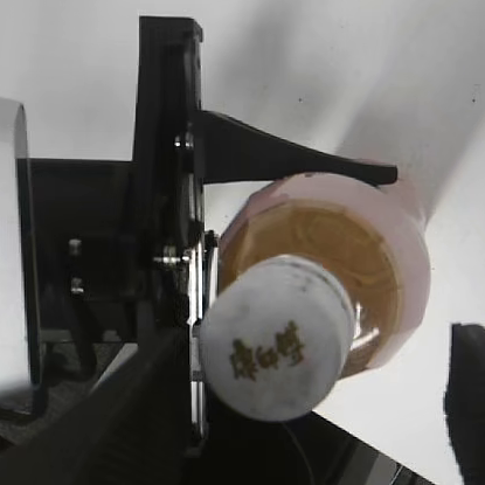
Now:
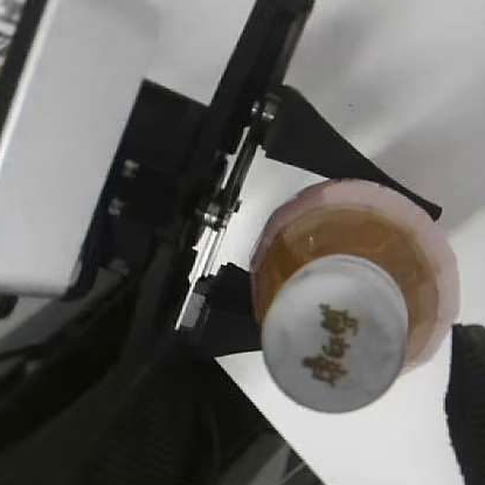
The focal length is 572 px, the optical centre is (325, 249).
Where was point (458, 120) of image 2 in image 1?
[409, 72]
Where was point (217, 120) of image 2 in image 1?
[145, 168]
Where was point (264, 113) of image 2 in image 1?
[187, 144]
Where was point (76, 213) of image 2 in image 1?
[5, 310]
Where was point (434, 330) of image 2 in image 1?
[394, 296]
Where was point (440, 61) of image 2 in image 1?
[369, 22]
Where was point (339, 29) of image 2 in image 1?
[265, 31]
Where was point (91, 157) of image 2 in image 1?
out of view
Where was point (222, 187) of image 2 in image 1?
[176, 228]
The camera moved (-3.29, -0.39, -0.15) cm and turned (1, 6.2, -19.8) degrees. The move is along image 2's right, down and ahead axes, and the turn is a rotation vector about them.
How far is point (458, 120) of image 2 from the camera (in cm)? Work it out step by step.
Match in image 1: (409, 72)
Lens distortion: small
Corrected for the turn = (409, 72) rotated by (-1, -6.2, 19.8) degrees = (399, 113)
Parallax in x = 399 - 458 = -59 px
Pixels from centre = 399 - 325 = 74 px
Depth = (focal length * move right - pixels from centre * move ahead) / parallax = (572 * (-3.29) - 74 * (-0.15)) / (-59) = (-1881.88 - (-11.1)) / (-59) = -1870.78 / (-59) = 31.7 cm
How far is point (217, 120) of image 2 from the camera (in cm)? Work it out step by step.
Match in image 1: (145, 168)
Lens distortion: small
Corrected for the turn = (145, 168) rotated by (-1, -6.2, 19.8) degrees = (115, 106)
Parallax in x = 115 - 217 = -102 px
Pixels from centre = 115 - 325 = -210 px
Depth = (focal length * move right - pixels from centre * move ahead) / parallax = (572 * (-3.29) - (-210) * (-0.15)) / (-102) = (-1881.88 - 31.5) / (-102) = -1913.38 / (-102) = 18.8 cm
